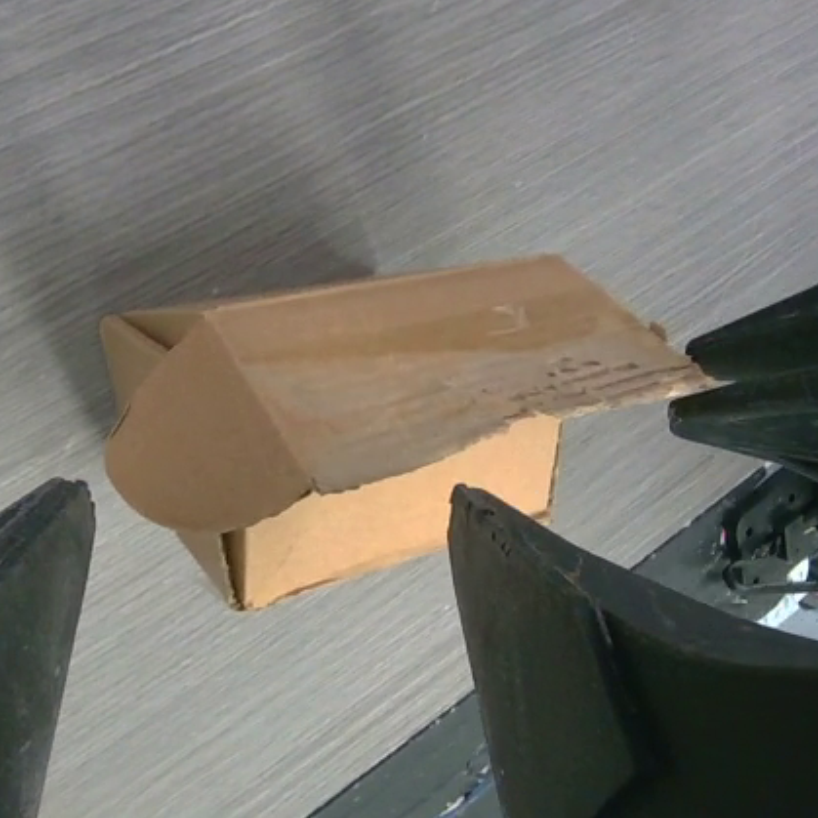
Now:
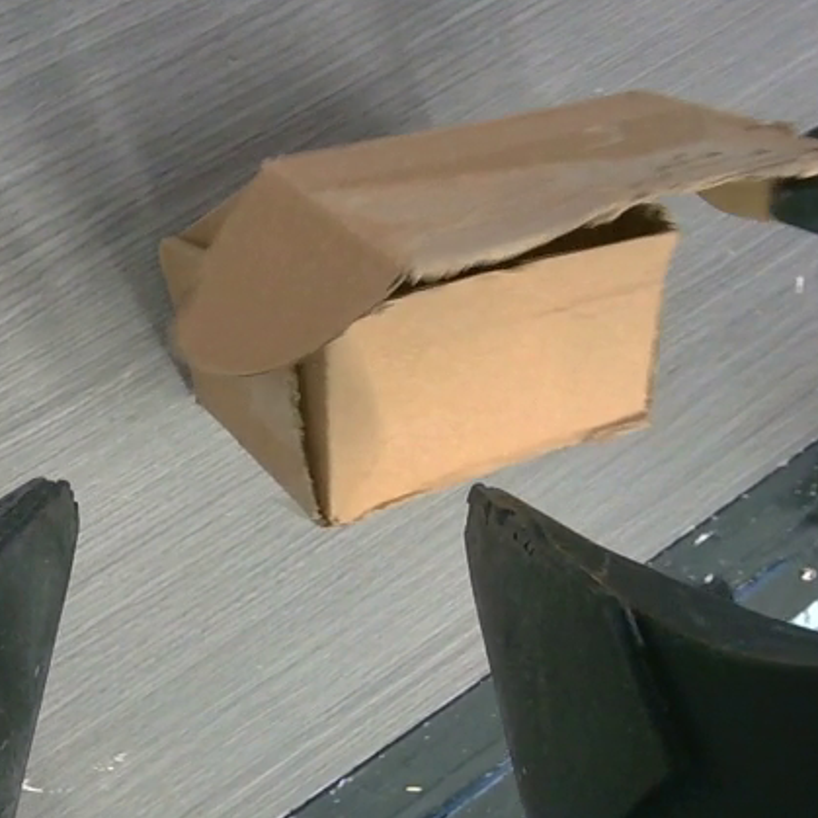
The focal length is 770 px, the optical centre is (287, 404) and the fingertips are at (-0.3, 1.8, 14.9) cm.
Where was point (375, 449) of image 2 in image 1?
[291, 539]
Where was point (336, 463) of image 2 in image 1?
[252, 556]
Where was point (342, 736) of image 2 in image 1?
[274, 801]
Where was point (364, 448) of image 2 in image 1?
[280, 538]
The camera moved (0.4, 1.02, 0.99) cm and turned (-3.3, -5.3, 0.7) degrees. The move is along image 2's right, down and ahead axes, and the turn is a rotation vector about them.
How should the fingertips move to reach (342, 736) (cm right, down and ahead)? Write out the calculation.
Match in image 1: (274, 801)
Lens distortion: small, but the shift is too small to rely on once the turn is undone
Depth ≈ 35.5 cm
Right of the camera = (x - centre x) * depth / focal length = (342 - 287) * 35.5 / 770 = 2.5 cm
Down from the camera = (y - centre y) * depth / focal length = (736 - 404) * 35.5 / 770 = 15.3 cm
From the fingertips = (right, down, depth) - fingertips = (2.5, 15.3, 35.5) - (-0.3, 1.8, 14.9) = (2.8, 13.5, 20.6) cm
Between the fingers? no
